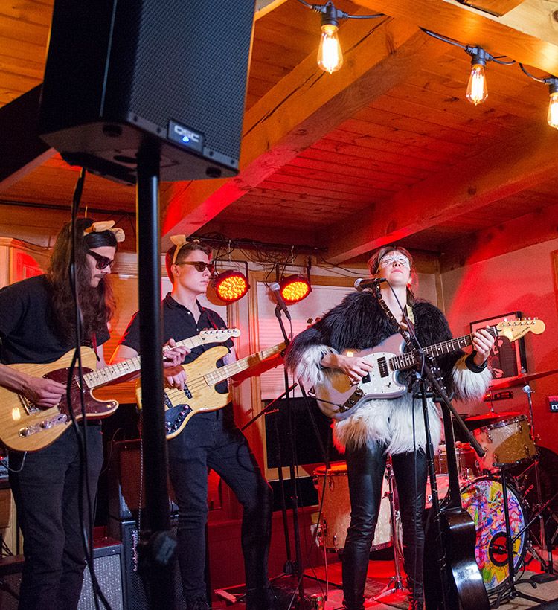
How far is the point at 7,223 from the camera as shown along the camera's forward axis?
180 inches

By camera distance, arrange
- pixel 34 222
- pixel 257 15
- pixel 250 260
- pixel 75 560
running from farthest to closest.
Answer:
1. pixel 250 260
2. pixel 34 222
3. pixel 75 560
4. pixel 257 15

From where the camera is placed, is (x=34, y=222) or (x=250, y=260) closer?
(x=34, y=222)

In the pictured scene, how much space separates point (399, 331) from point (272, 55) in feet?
5.16

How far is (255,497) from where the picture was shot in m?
3.15

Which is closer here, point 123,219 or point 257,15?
point 257,15

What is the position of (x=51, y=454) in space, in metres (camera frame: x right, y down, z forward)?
(-0.93, 0.61, 2.39)

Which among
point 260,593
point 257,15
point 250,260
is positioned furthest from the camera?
point 250,260

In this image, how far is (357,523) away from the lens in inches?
113

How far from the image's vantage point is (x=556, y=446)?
5137 millimetres

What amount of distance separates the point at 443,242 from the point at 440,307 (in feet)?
2.39

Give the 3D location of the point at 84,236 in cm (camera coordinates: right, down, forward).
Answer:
(-80, -28, 241)

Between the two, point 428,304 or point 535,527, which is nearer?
point 428,304

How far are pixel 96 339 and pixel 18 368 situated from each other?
1.28 feet

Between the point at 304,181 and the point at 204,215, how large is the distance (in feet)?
3.18

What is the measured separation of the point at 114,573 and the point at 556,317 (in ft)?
13.9

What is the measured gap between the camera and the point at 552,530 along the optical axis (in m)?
4.75

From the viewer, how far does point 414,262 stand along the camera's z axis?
6484 millimetres

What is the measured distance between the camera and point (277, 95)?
3168mm

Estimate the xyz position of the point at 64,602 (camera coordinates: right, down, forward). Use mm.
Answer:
(-887, 1231, 2420)

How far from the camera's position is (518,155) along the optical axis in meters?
3.95

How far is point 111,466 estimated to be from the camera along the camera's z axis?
3.59 meters

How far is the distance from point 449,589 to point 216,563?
253 cm
